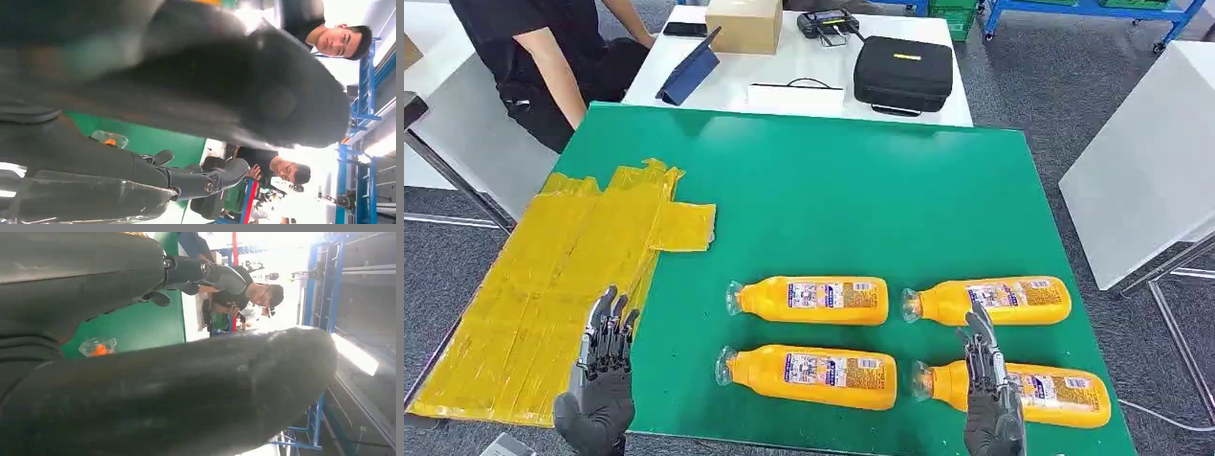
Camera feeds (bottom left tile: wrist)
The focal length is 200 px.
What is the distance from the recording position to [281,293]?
1516 millimetres

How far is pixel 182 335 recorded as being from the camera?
0.963m

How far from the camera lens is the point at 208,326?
144.1 cm
